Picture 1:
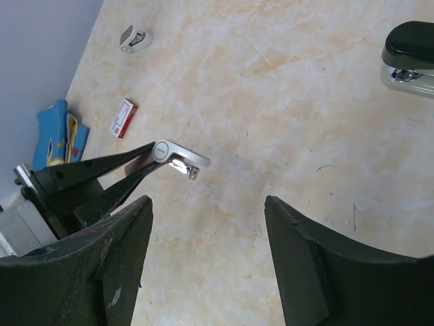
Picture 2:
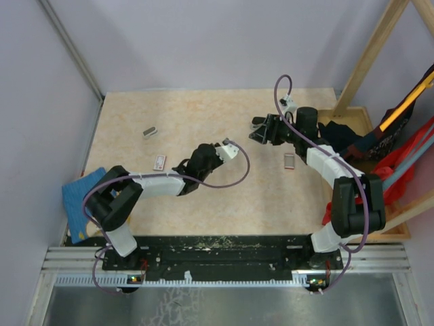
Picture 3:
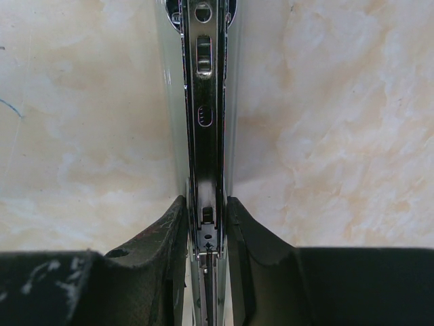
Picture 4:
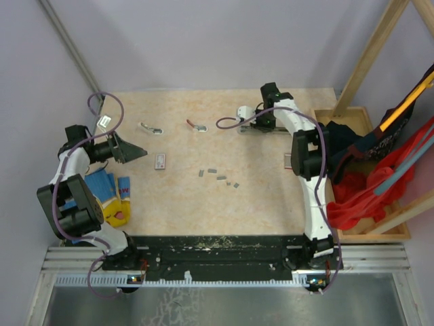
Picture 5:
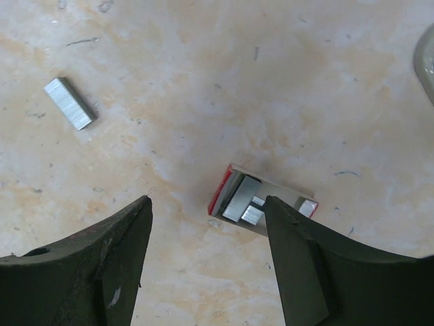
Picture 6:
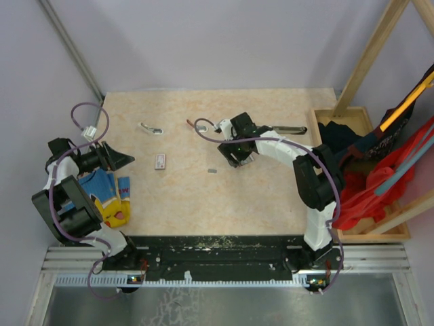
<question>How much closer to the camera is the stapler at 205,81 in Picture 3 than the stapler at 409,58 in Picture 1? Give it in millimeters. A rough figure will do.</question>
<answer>83</answer>
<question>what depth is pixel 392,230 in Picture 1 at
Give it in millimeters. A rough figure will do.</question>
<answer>225</answer>
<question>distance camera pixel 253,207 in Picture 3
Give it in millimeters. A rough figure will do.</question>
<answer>185</answer>
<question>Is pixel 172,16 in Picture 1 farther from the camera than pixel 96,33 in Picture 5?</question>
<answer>Yes.</answer>
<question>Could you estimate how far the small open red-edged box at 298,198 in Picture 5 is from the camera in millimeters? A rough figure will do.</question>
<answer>190</answer>
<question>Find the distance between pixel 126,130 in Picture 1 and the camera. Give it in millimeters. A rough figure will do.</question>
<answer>495</answer>
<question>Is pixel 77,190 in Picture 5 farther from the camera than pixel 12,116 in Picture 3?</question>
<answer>Yes.</answer>
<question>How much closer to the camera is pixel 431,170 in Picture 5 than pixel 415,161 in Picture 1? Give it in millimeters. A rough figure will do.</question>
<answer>37</answer>
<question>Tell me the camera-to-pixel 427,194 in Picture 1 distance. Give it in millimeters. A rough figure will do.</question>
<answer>215</answer>
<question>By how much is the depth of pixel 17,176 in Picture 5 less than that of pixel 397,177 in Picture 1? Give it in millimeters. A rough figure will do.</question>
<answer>47</answer>
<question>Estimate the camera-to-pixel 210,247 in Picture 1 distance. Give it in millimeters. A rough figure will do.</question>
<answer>335</answer>
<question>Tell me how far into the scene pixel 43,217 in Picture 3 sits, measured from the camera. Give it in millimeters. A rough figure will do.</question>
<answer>145</answer>
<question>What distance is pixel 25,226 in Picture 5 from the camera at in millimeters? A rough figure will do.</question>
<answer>195</answer>
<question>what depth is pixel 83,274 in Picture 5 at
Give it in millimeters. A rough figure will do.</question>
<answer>68</answer>
